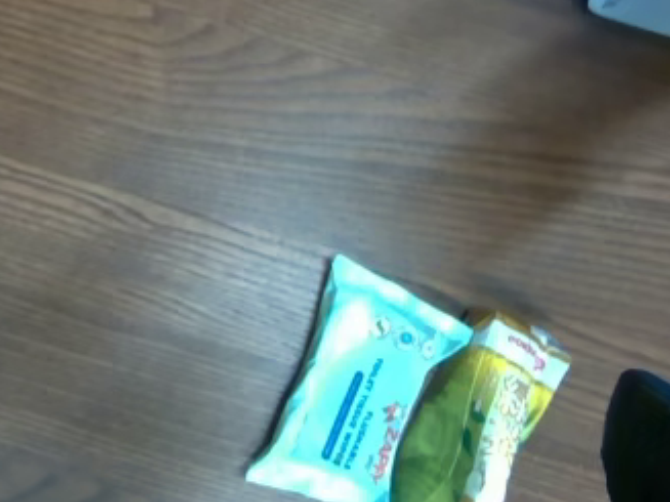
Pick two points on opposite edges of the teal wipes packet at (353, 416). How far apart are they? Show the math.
Real size ~ 12.3 cm
Edge pixels: (320, 498), (405, 289)
Size in the image = sqrt((405 - 320)**2 + (498 - 289)**2) = 226 px
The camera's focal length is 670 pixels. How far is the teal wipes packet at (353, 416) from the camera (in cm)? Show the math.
Distance = focal length * real size / size in the image = 670 * 12.3 / 226 = 36.5 cm
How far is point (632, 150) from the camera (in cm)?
44.0
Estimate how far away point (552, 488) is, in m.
0.389
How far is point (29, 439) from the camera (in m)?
0.370
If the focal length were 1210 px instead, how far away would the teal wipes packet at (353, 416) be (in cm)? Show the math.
Distance = focal length * real size / size in the image = 1210 * 12.3 / 226 = 65.9 cm
